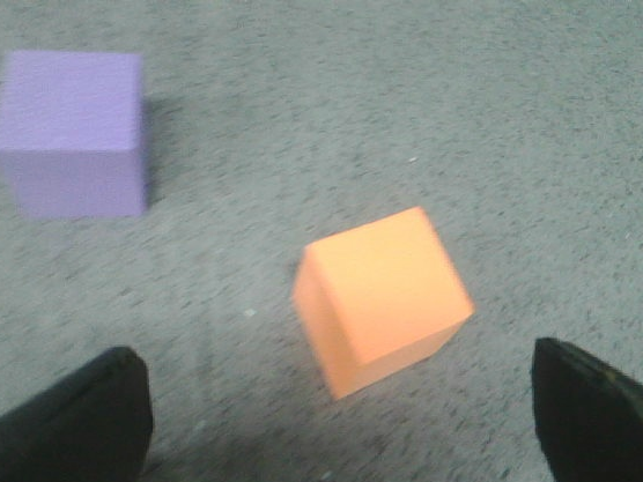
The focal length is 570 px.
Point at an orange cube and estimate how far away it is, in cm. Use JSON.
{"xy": [379, 294], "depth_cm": 24.9}
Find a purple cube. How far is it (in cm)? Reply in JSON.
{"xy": [68, 145], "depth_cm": 25.7}
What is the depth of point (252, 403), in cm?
27.7
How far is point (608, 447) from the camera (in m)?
0.081
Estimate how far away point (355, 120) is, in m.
0.375
